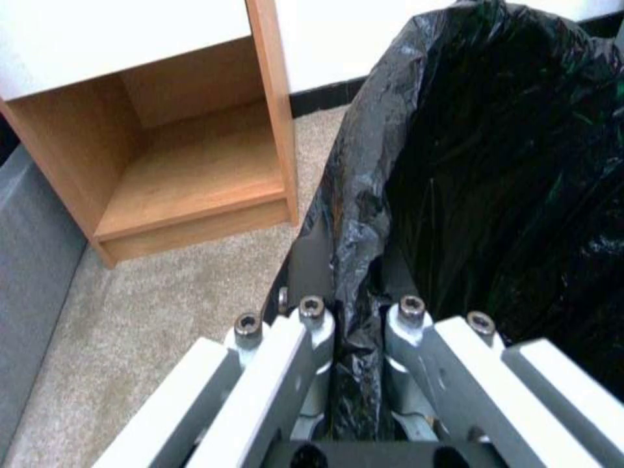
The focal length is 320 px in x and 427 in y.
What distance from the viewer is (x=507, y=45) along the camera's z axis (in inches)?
6.01

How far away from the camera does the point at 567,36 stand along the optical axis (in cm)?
15.5

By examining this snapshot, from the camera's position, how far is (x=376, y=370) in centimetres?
8.6

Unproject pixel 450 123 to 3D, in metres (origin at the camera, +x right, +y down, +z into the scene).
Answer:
(0.075, -0.044, 0.170)

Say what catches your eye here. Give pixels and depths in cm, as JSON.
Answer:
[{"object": "glossy black bag", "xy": [494, 162], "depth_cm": 19.2}]

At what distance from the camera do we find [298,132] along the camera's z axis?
2.637 ft

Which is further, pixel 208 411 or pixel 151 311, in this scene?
pixel 151 311

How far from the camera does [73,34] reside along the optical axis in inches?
15.75

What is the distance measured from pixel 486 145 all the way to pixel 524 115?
2.2cm

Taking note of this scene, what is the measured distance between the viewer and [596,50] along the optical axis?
0.516 ft

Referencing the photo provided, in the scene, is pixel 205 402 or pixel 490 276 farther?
pixel 490 276

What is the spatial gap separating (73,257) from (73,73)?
1.044 feet

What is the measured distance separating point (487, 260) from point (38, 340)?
25.86 inches

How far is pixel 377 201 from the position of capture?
0.101m

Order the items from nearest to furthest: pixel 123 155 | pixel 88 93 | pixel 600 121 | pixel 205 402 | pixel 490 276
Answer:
pixel 205 402 < pixel 600 121 < pixel 490 276 < pixel 88 93 < pixel 123 155

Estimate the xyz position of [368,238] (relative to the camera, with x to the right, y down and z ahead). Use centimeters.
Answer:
(1.8, 0.1, 9.7)

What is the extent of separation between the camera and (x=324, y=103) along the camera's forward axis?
834 mm

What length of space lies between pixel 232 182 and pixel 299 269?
0.534 metres
